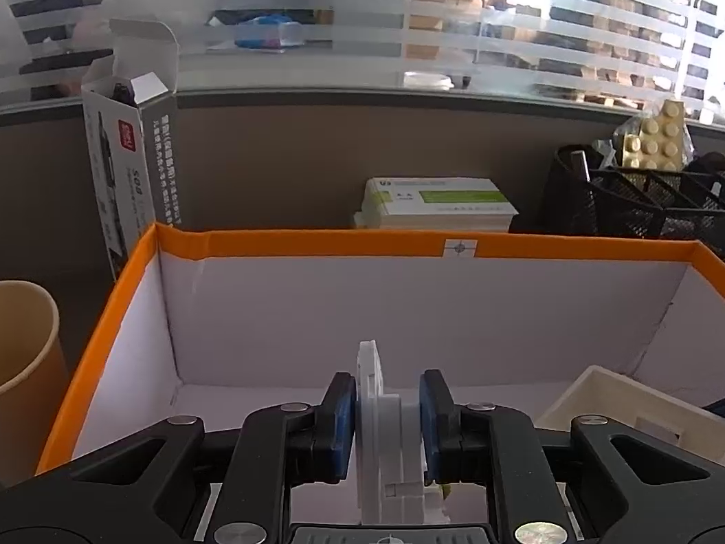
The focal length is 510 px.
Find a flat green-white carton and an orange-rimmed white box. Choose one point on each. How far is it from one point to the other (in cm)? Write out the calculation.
Flat green-white carton: pixel (436, 203), depth ≈ 33.7 cm
Orange-rimmed white box: pixel (323, 244), depth ≈ 22.2 cm
Gap across the image ≈ 6.7 cm
Depth gap = 33.7 − 22.2 = 11.5 cm
Straight-line distance = √(gap across the image² + depth gap²) = √(6.7² + 11.5²) = 13.3 cm
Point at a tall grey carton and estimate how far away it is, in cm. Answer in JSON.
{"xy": [130, 172], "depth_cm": 25.4}
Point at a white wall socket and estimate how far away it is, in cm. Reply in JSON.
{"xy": [381, 440], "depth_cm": 11.3}
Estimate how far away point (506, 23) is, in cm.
32.3
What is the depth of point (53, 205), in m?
0.30
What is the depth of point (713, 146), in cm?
41.0
